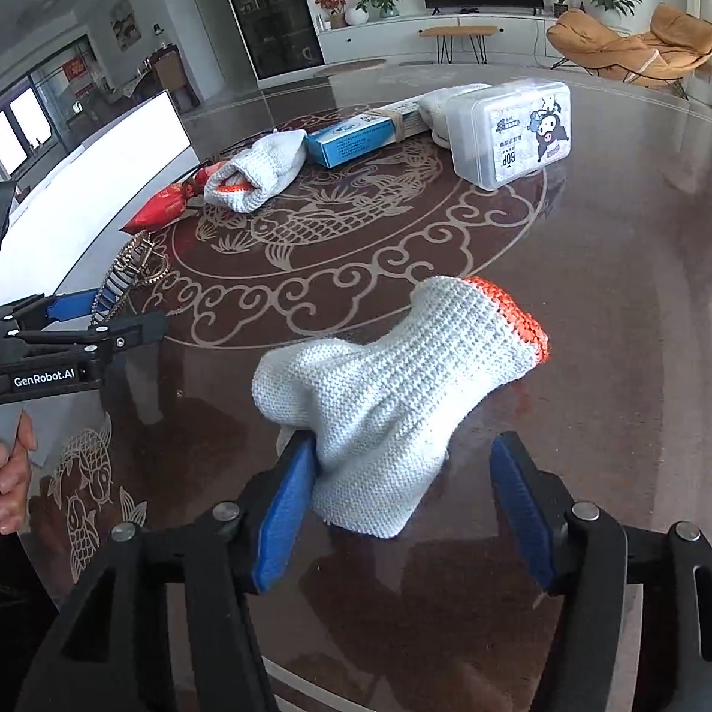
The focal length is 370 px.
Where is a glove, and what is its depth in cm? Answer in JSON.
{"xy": [395, 389], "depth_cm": 10.9}
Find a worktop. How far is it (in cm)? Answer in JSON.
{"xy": [665, 305], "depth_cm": 14.7}
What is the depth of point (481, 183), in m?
0.210
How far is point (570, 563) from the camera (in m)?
0.061
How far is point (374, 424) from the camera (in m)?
0.108
